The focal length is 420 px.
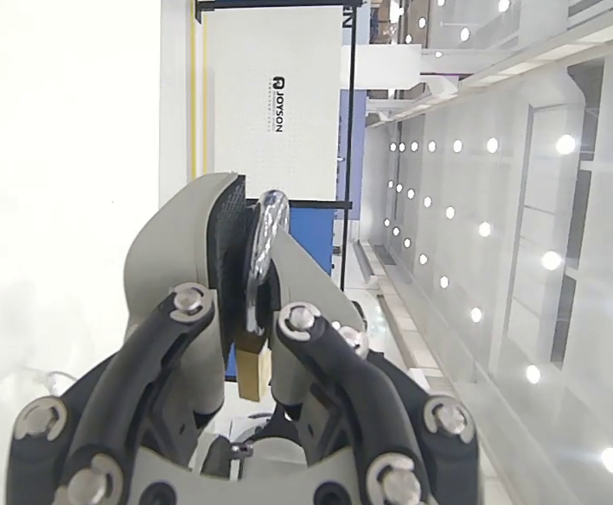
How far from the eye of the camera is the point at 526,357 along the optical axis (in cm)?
894.5

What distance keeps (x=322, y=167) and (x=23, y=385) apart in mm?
2825

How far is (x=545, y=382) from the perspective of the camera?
844.4 cm

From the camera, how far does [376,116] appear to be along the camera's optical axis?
438.74 inches

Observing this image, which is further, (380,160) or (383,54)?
(380,160)

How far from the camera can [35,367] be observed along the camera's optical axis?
36.0 cm

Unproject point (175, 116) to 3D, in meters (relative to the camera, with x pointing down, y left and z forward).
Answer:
(-0.870, 0.838, 2.516)

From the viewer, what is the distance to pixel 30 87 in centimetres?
30.3

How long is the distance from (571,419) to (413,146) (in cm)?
676.5

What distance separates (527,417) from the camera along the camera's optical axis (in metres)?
8.709

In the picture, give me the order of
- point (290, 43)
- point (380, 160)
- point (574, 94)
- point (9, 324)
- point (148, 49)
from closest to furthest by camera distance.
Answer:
point (9, 324), point (148, 49), point (290, 43), point (574, 94), point (380, 160)

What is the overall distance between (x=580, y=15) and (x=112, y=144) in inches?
371.68

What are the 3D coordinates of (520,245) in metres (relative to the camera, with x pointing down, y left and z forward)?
(-0.159, -4.435, 9.124)

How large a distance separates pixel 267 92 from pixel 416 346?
883.3cm

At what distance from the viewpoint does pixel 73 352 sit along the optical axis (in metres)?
0.425

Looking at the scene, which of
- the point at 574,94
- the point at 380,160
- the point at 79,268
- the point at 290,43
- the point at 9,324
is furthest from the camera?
the point at 380,160

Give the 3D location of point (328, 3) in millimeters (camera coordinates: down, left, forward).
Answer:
(-1705, -158, 2716)

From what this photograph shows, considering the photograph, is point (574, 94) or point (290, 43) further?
point (574, 94)

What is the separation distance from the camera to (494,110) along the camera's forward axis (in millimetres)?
9595

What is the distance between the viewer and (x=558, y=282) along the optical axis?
8.407m

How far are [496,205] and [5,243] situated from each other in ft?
33.921

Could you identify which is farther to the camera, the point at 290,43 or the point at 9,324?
the point at 290,43

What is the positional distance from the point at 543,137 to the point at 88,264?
984.9 cm
